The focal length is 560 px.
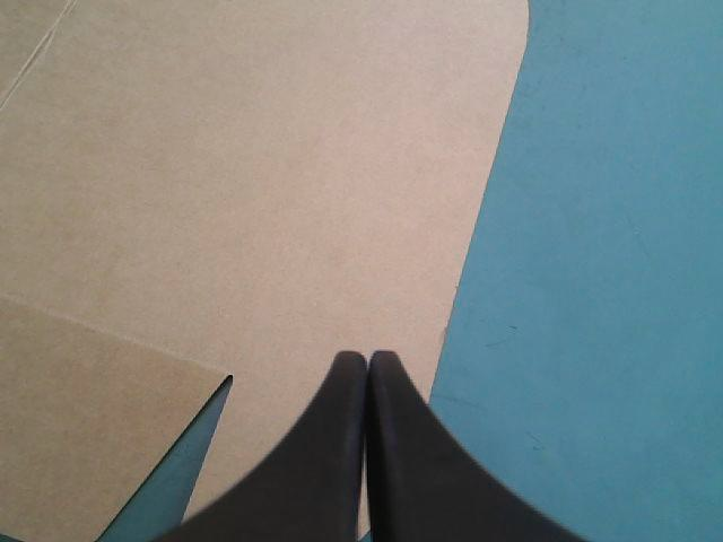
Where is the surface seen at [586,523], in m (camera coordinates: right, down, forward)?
(0.115, 0.142, 0.287)

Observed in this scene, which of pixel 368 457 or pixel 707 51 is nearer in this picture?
pixel 368 457

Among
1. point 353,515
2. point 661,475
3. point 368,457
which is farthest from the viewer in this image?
point 661,475

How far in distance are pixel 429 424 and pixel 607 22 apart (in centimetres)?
40.0

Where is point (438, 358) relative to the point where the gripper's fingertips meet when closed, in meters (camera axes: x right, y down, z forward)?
(0.041, 0.029, 0.180)

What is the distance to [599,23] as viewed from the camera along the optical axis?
0.401 m

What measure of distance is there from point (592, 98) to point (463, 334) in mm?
190

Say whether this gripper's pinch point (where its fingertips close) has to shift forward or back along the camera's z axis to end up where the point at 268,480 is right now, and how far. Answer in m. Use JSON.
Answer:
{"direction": "back", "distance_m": 0.050}

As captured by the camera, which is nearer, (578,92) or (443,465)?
(443,465)

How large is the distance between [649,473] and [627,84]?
0.249m

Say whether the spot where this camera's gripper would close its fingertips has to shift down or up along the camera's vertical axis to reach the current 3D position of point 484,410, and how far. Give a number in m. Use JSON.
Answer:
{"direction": "down", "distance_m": 0.056}

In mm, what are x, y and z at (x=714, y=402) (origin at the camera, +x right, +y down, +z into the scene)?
(199, 89, 317)

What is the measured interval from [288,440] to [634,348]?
0.959ft

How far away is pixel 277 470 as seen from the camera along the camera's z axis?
7.5 centimetres

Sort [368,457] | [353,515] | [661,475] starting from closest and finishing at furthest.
[353,515]
[368,457]
[661,475]

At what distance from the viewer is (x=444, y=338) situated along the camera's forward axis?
1.007ft

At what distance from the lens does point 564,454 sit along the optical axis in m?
0.296

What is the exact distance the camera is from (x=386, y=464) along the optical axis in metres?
0.079

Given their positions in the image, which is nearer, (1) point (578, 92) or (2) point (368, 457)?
(2) point (368, 457)

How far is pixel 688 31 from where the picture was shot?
40.8 centimetres

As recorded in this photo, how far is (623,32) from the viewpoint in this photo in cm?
40.0

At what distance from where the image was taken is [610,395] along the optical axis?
31.0cm

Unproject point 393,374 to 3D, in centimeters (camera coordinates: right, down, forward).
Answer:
(0.6, 2.5, 10.6)

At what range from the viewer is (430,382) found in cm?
29.7

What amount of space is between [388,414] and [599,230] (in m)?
0.292

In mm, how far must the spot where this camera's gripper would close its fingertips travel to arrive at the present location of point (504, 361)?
205
